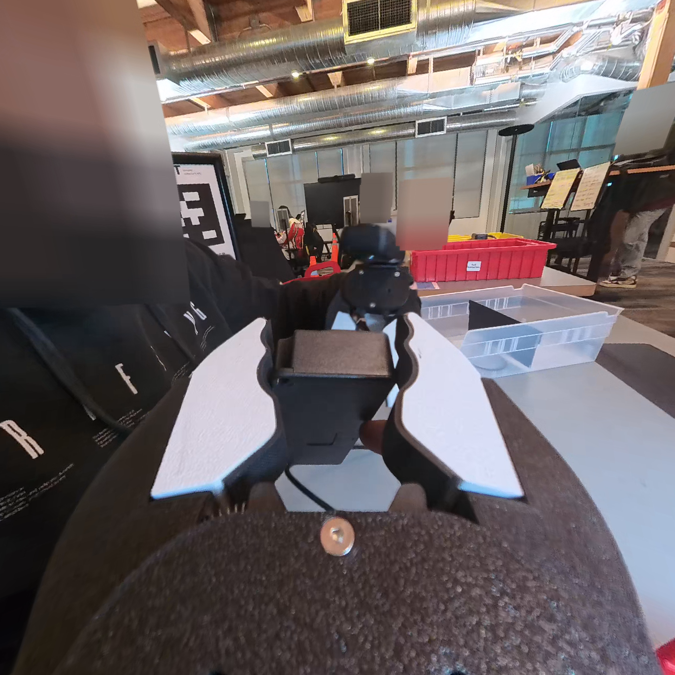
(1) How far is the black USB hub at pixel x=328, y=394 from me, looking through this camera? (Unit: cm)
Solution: That's 11.3 centimeters.
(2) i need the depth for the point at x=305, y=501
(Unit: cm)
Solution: Roughly 30.1 centimeters from the viewpoint.
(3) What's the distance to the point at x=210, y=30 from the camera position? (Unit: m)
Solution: The depth is 3.309 meters.
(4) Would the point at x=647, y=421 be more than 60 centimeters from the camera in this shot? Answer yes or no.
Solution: no
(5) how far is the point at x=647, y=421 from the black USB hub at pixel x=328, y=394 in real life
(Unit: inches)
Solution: My estimate is 19.3 inches.
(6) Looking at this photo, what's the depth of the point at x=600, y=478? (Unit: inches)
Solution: The camera is 11.8 inches from the point at x=600, y=478.
